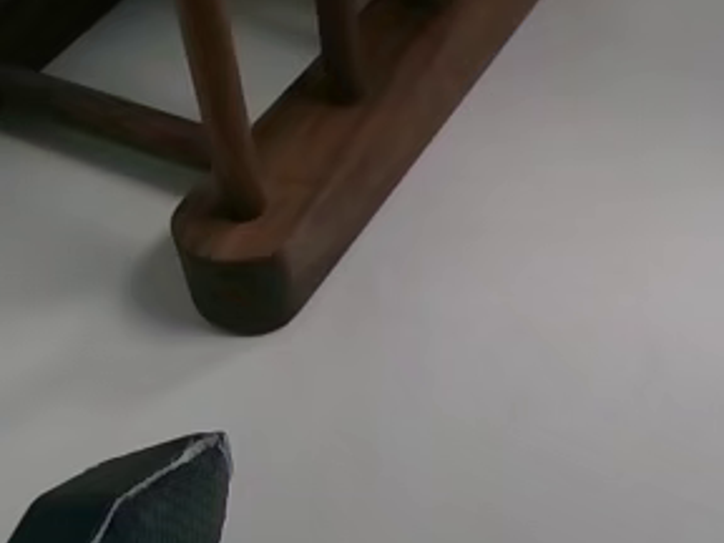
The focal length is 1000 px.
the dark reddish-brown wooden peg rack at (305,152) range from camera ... 20.4 centimetres
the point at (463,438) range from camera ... 17.5 centimetres
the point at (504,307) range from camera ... 19.8 centimetres
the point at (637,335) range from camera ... 18.9 centimetres
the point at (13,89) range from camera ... 23.8 centimetres
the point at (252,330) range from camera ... 19.7 centimetres
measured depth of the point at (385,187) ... 22.1 centimetres
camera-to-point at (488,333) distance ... 19.4 centimetres
